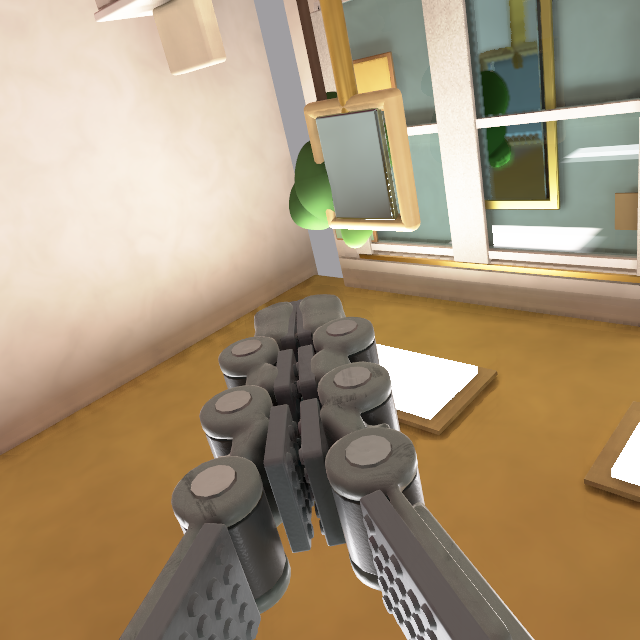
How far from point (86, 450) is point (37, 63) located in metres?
2.74

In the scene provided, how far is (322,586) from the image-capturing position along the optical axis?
2.46 m

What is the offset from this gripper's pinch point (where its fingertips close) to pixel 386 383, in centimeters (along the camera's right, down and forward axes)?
(1.7, 0.2, -4.1)

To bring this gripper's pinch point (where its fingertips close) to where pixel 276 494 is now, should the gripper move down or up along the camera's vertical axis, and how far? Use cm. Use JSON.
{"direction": "down", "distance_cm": 2.0}

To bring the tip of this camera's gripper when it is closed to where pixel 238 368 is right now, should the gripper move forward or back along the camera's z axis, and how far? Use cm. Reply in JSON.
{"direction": "back", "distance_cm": 2.0}

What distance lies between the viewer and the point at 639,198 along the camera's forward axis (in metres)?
3.31

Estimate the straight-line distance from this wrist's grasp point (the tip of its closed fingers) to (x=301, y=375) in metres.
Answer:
0.03

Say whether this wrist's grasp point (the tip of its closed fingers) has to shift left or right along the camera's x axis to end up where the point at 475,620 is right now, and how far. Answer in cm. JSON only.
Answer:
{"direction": "right", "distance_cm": 2.1}

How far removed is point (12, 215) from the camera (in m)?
3.94

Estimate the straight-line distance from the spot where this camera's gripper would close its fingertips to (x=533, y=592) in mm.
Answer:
2482

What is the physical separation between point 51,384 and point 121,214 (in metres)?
1.45

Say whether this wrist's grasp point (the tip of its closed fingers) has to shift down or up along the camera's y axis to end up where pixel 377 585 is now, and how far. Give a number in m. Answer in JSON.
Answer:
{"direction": "down", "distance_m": 0.034}

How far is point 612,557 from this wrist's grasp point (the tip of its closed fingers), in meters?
2.63

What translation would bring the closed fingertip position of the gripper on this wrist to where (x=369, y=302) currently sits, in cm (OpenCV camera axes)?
(46.3, -17.3, 500.1)

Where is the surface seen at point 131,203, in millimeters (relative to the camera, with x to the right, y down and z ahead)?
(-1542, -953, 4546)

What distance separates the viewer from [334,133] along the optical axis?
3286mm

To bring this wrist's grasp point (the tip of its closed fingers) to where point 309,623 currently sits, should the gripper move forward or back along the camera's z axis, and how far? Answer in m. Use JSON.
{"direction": "forward", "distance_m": 2.160}

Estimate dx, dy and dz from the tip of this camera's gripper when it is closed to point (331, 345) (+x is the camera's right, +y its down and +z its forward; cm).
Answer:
(0.7, -0.5, -2.1)

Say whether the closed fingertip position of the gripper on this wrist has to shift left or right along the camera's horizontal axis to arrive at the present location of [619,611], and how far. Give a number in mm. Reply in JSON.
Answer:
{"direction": "right", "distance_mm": 1122}

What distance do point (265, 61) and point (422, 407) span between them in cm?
374.5
